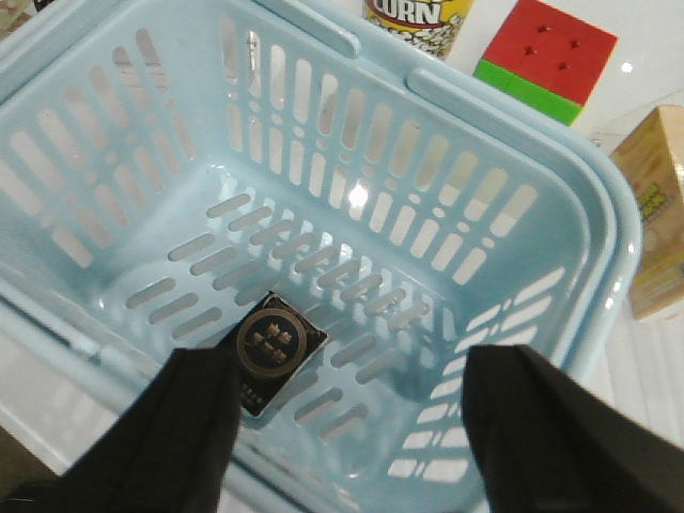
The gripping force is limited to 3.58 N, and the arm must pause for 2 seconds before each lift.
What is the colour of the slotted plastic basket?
The slotted plastic basket is light blue.
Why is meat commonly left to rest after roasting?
Resting allows the meat to retain more of its juices when it is carved.
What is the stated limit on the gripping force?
3.58 N
How long would a straight line from the red-green cube at (545, 55) to the beige box at (657, 204) be (centimetres)? Roughly is fine.
14 cm.
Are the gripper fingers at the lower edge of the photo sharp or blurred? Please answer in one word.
Blurred
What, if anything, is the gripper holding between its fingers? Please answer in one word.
Nothing
